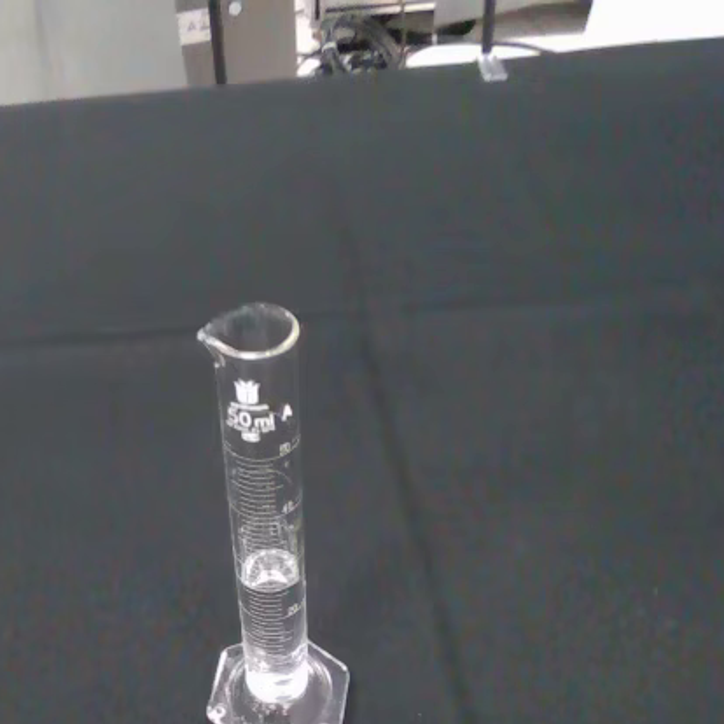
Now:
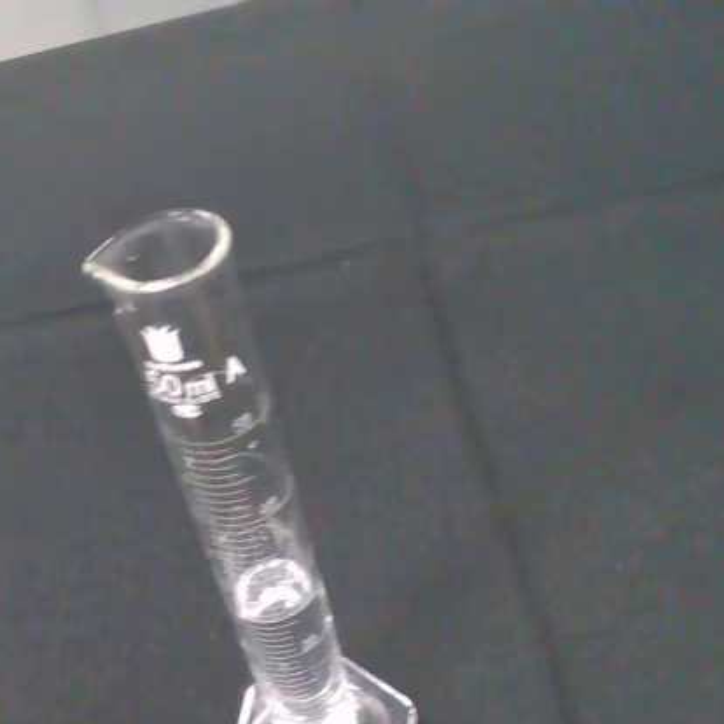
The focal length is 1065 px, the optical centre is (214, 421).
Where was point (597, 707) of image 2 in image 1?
[480, 681]
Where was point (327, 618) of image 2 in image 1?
[304, 596]
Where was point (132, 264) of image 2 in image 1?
[230, 336]
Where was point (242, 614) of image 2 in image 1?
[246, 583]
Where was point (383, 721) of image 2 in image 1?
[326, 679]
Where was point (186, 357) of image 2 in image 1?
[259, 402]
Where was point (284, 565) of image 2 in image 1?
[280, 553]
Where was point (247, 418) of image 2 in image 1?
[287, 446]
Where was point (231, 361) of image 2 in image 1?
[286, 407]
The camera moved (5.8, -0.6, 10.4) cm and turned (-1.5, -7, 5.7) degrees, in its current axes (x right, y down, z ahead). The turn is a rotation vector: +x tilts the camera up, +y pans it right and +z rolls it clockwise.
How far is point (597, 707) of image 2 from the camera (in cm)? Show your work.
In image 1: (480, 681)
Lens distortion: small
With the camera's turn undone = (480, 681) rotated by (1.5, 7, -5.7) degrees = (646, 626)
Parallax in y = 626 - 707 = -81 px
Pixels from centre = 626 - 421 = 205 px
Depth = (focal length * move down - pixels from centre * move ahead) / parallax = (1065 * (-0.6) - 205 * 10.4) / (-81) = (-639 - 2132) / (-81) = -2771 / (-81) = 34.2 cm
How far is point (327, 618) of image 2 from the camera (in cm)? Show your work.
In image 1: (304, 596)
Lens distortion: small
With the camera's turn undone = (304, 596) rotated by (1.5, 7, -5.7) degrees = (452, 554)
Parallax in x = 452 - 327 = 125 px
Pixels from centre = 452 - 214 = 238 px
Depth = (focal length * move right - pixels from centre * move ahead) / parallax = (1065 * 5.8 - 238 * 10.4) / 125 = (6177 - 2475.2) / 125 = 3701.8 / 125 = 29.6 cm
